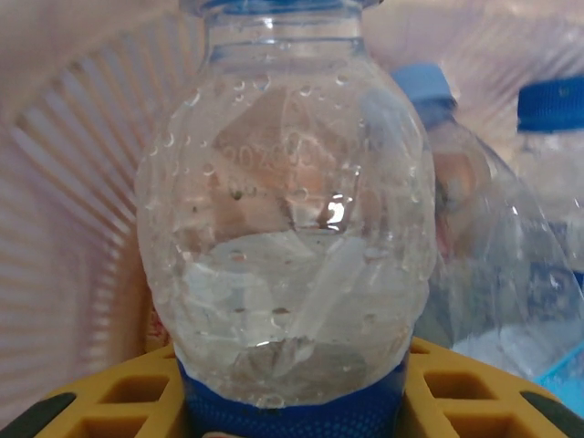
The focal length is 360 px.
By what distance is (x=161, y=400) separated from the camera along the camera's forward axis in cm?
6.2

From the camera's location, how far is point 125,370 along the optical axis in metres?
0.07

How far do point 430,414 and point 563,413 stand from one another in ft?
0.07

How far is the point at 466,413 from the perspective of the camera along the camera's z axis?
0.189ft

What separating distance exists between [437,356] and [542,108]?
11.8 cm

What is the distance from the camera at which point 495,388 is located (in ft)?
0.21

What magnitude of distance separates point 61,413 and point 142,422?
0.01 metres

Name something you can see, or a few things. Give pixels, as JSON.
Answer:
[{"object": "clear plastic bottle", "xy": [284, 229]}, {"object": "pink-lined bin", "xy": [64, 229]}]

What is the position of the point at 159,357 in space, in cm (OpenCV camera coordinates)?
(-2.8, 3.0, 7.8)

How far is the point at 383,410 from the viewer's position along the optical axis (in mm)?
62

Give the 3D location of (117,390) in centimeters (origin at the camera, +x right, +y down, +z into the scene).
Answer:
(-3.2, 3.2, 6.6)

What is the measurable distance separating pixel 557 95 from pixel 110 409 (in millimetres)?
171

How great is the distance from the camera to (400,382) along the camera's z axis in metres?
0.06

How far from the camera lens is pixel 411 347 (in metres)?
0.08

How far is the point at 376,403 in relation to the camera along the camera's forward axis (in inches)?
2.38
